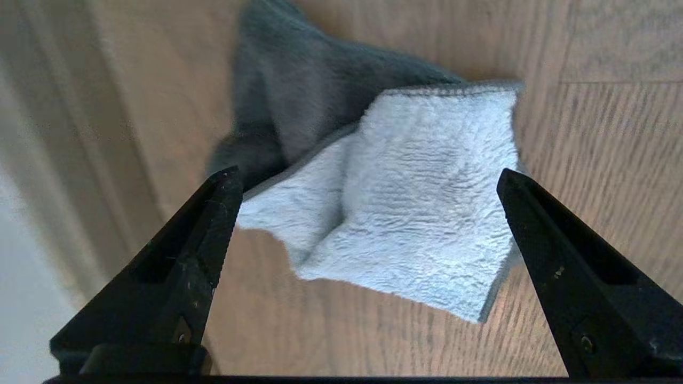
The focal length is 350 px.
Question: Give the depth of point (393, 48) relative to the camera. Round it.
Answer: It's 6 inches away.

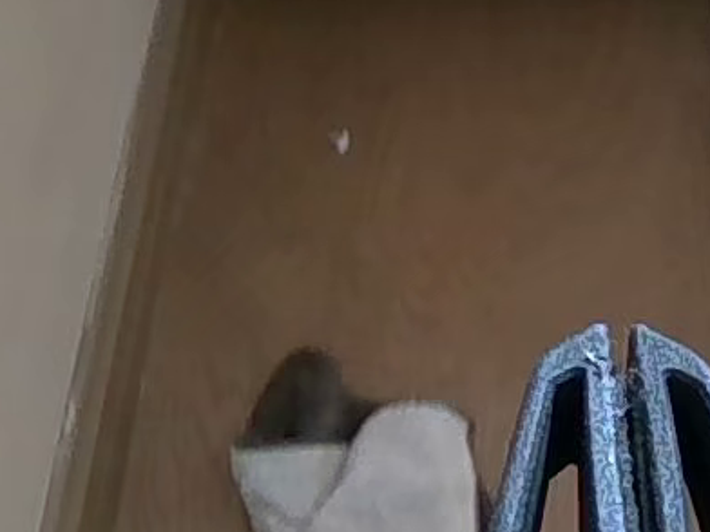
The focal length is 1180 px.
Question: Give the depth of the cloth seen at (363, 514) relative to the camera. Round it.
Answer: It's 29 inches away.

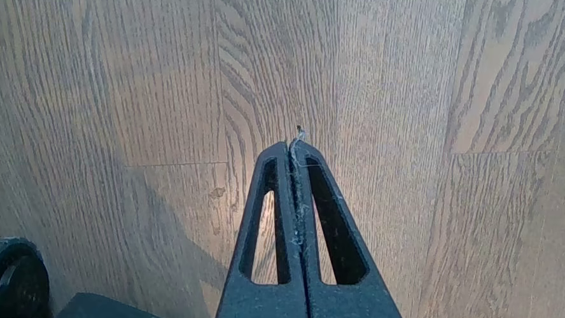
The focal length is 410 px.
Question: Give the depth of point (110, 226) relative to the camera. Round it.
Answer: It's 20 inches away.

